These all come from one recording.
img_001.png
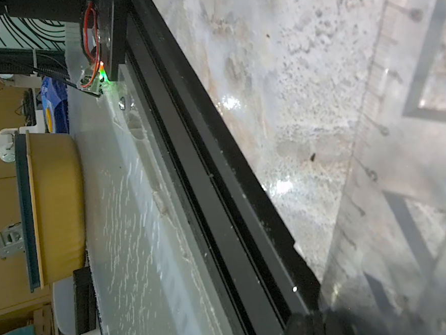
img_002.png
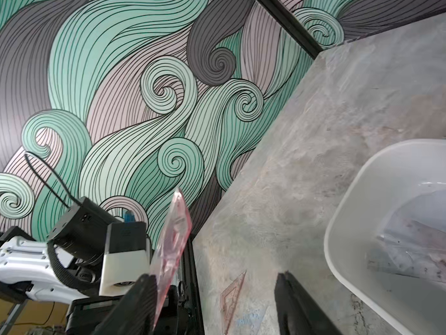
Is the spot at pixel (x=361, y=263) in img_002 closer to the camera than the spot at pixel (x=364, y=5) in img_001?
No
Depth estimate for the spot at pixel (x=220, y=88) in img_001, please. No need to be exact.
14 centimetres
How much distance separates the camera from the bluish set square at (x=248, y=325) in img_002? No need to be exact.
39 centimetres
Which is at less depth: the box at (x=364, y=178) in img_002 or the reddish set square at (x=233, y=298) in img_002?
The box
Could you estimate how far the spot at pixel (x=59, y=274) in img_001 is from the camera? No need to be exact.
69 centimetres
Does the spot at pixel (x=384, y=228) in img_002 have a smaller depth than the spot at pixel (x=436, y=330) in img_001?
No
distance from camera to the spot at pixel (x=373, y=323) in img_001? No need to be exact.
8 centimetres
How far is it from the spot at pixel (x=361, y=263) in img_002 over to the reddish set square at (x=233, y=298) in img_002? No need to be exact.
27 centimetres
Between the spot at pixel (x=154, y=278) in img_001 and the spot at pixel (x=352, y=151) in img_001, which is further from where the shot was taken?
The spot at pixel (x=154, y=278) in img_001
